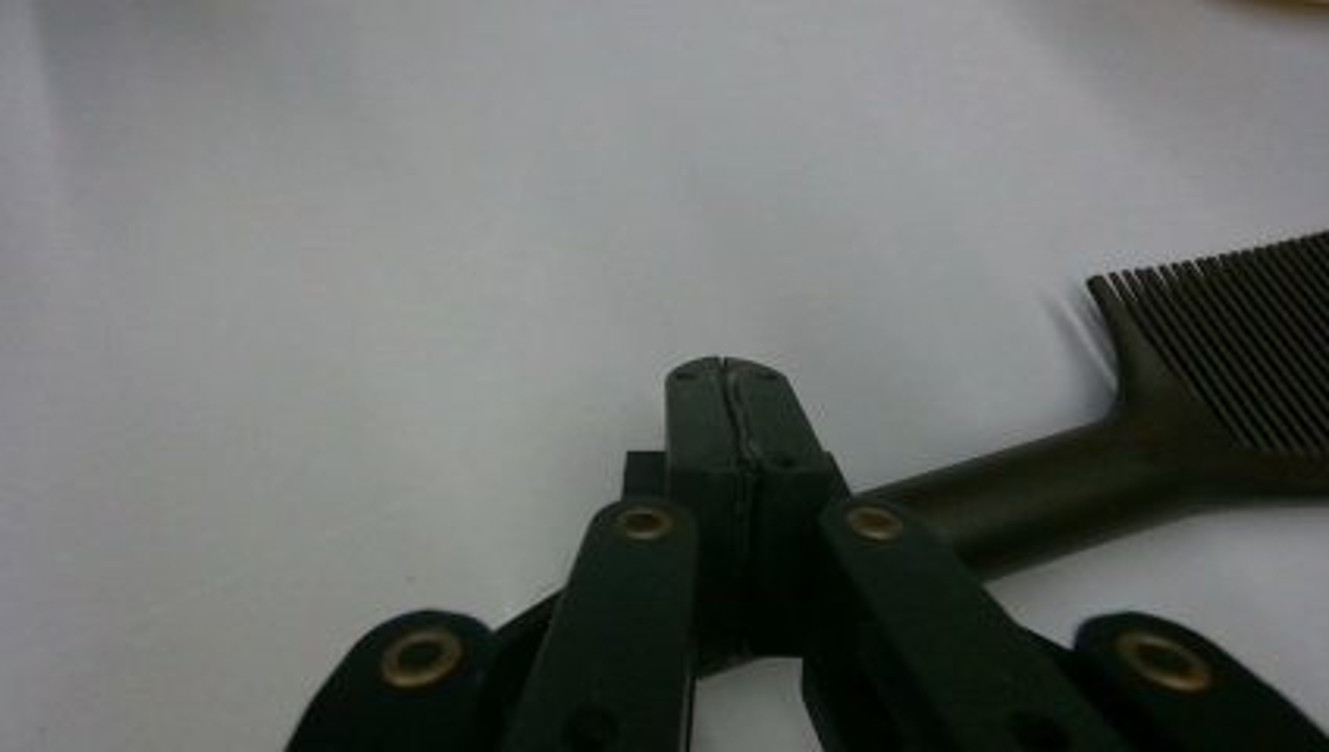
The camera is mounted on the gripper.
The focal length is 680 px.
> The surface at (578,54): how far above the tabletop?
Its height is 0 mm.
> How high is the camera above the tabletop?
It's 120 mm up.
